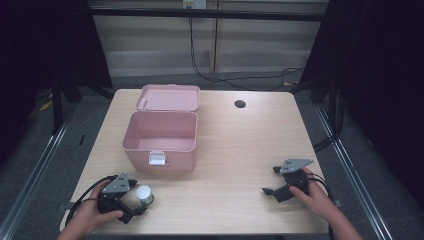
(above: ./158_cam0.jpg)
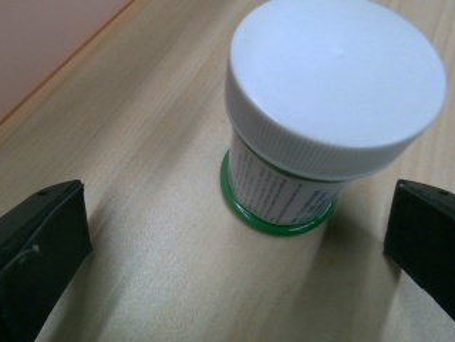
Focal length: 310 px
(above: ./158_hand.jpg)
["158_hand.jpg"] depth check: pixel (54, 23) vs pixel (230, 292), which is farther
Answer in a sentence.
Pixel (54, 23) is further.
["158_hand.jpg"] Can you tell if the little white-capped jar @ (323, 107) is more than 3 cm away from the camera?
Yes
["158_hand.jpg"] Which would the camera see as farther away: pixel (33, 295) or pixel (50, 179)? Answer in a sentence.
That's pixel (50, 179).
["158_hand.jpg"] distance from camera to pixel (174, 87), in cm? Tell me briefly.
Somewhere near 12.5 cm.
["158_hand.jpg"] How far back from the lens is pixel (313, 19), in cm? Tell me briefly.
Roughly 6.3 cm from the viewpoint.
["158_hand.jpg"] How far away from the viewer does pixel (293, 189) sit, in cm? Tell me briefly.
7.1 cm from the camera.
